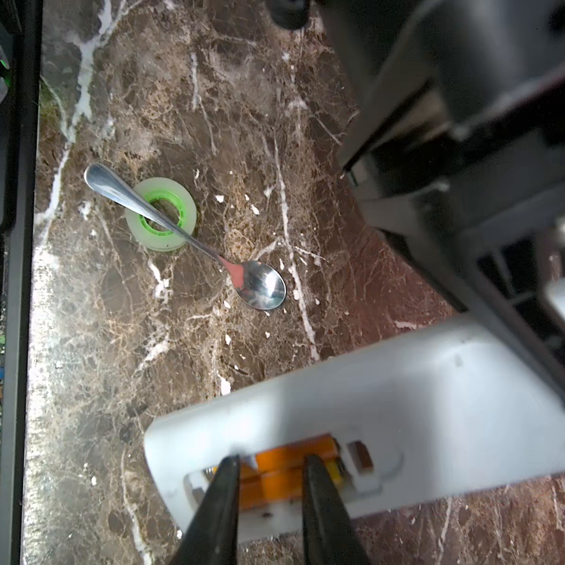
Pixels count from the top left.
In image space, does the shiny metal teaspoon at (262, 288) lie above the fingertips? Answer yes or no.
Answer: yes
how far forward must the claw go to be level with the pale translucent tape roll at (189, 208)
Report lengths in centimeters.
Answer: 18.4
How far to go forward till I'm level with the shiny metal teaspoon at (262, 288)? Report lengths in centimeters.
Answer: 15.9
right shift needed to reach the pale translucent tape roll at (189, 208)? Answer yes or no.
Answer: no
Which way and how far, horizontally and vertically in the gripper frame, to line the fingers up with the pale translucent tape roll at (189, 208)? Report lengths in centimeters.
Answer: left by 5.8; up by 3.2
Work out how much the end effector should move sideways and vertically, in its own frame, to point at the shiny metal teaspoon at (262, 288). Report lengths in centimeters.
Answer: left by 0.3; down by 2.1
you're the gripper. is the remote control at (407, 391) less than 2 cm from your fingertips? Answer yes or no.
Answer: no
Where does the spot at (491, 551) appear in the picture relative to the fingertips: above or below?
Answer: below
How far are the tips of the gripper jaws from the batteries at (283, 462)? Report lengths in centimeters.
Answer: 0.7
